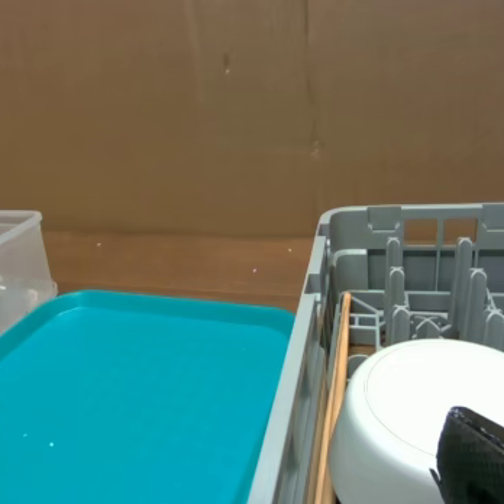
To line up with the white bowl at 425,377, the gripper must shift right.
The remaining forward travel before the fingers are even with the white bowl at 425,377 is 0.110m.
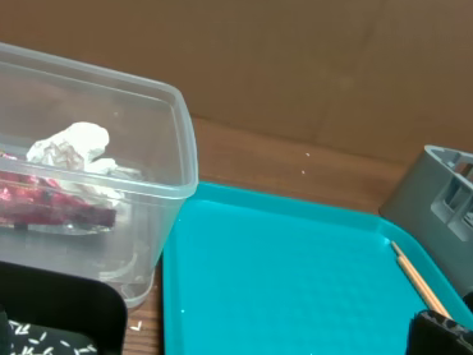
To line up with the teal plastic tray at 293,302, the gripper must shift right.
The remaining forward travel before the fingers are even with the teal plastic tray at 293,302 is 0.203m.
